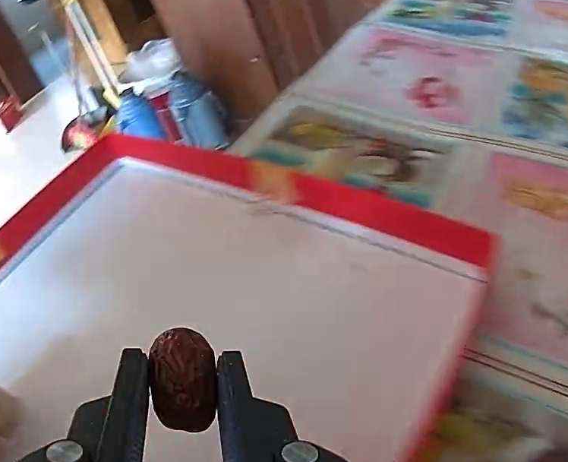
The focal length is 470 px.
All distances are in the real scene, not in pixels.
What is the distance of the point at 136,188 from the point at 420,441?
23.4 centimetres

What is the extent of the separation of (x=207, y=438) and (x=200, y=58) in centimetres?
163.2

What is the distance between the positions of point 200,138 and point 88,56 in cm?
80.7

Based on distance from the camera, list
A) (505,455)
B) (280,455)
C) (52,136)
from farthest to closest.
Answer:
(52,136) > (505,455) > (280,455)

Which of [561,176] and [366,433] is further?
[561,176]

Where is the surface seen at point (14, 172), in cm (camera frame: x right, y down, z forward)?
(-143.7, -32.8, 221.7)

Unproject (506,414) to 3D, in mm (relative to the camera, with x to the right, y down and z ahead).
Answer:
(91, 69, 160)

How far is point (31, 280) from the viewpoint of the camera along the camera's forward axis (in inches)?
10.06

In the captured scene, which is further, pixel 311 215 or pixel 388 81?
pixel 388 81

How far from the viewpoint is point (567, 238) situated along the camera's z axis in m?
0.212

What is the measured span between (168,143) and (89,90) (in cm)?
207.5

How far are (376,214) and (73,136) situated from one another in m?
2.248

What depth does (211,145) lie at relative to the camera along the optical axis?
5.449 feet

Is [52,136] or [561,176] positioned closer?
[561,176]

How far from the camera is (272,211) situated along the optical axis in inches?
10.22

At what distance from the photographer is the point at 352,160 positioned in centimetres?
29.2

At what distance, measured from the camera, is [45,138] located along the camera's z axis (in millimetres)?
2437

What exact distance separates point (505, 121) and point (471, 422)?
208 millimetres

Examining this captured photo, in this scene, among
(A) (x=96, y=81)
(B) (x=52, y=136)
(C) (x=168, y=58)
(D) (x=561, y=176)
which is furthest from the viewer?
(B) (x=52, y=136)

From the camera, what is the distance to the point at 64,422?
0.600ft

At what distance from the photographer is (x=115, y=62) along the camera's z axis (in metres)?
1.929

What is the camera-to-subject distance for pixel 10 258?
10.33 inches

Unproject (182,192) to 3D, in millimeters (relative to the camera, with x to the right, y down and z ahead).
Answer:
(-62, -24, 285)
